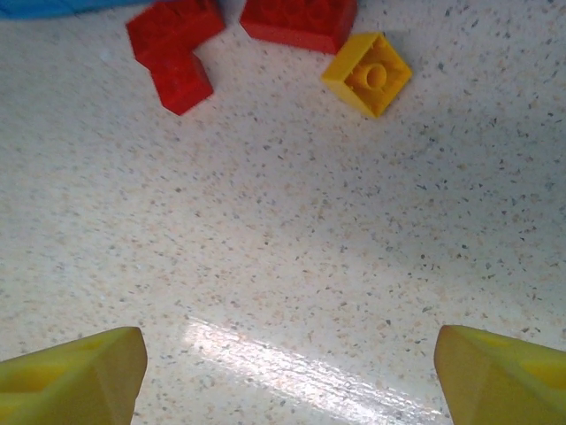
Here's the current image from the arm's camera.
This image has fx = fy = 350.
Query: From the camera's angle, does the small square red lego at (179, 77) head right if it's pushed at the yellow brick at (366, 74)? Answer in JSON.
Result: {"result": "yes"}
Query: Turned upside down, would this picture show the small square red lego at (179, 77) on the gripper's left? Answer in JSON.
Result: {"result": "no"}
